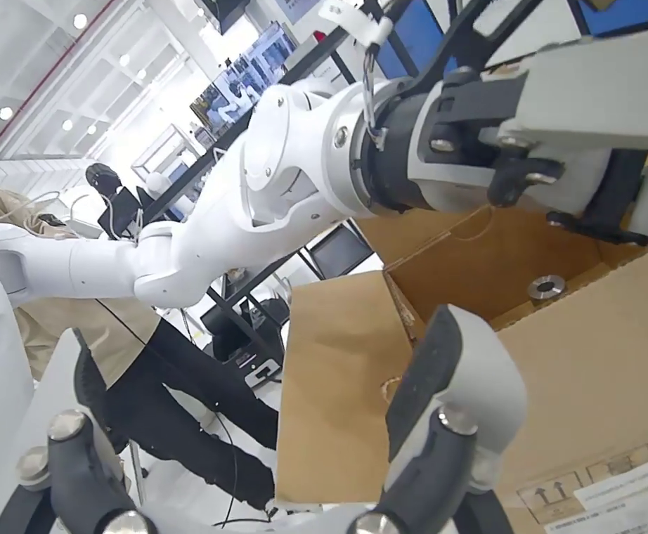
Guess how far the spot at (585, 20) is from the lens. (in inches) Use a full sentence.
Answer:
Along the camera's viewing axis, the spot at (585, 20) is 93.9 inches out.
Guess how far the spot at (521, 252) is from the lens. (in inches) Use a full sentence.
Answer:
Along the camera's viewing axis, the spot at (521, 252) is 18.4 inches out.
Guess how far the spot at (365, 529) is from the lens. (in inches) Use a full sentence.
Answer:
Along the camera's viewing axis, the spot at (365, 529) is 2.4 inches out.
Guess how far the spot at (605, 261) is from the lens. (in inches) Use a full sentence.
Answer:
Along the camera's viewing axis, the spot at (605, 261) is 18.0 inches out.
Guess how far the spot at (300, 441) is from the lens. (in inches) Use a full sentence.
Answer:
Along the camera's viewing axis, the spot at (300, 441) is 10.6 inches out.
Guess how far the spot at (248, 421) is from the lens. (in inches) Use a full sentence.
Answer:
Along the camera's viewing axis, the spot at (248, 421) is 48.1 inches out.
